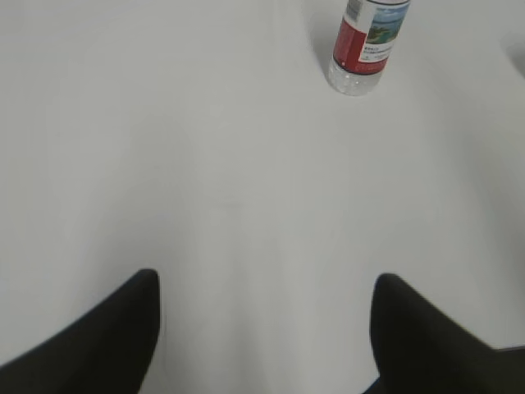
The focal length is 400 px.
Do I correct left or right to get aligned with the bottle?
right
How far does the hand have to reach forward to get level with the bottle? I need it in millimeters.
336
